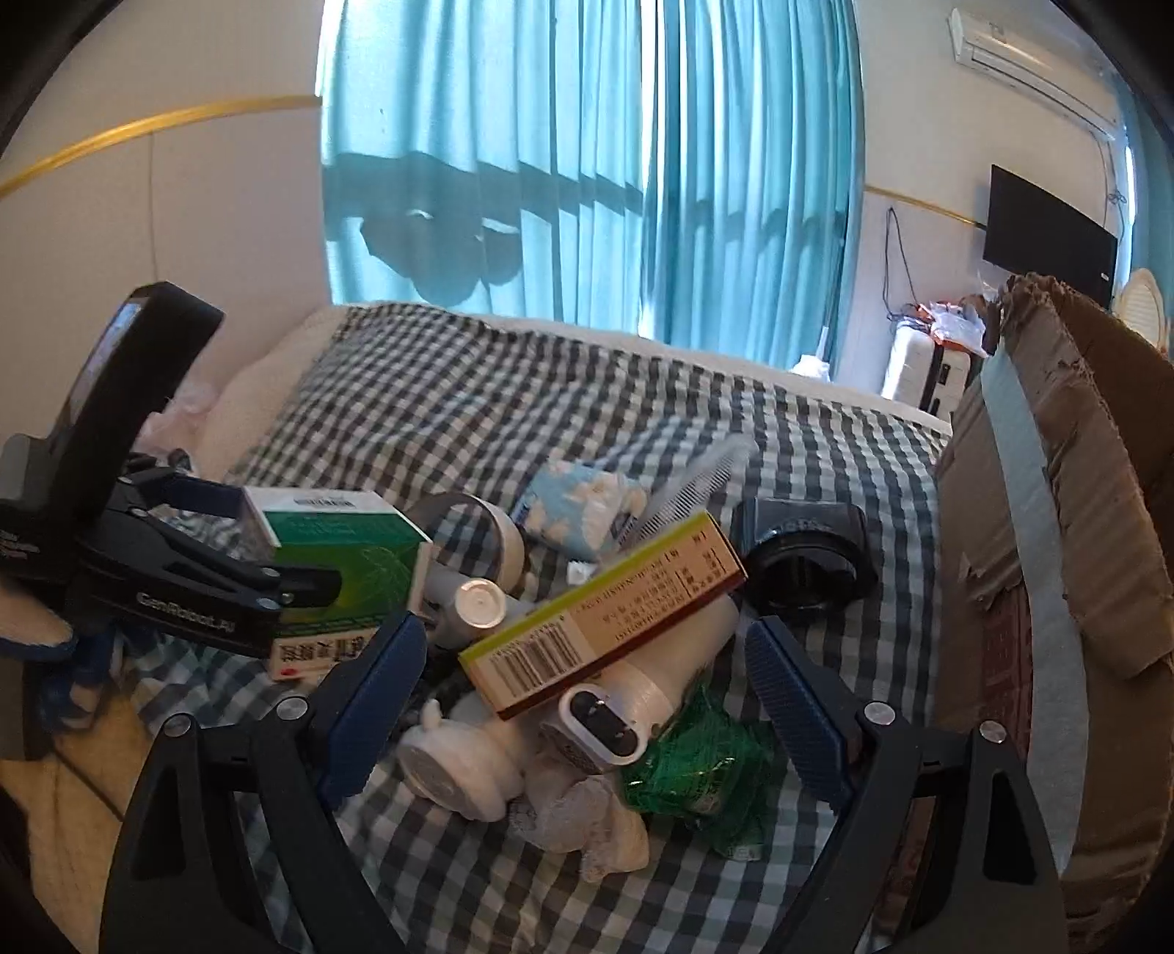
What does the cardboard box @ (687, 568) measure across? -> 0.029 m
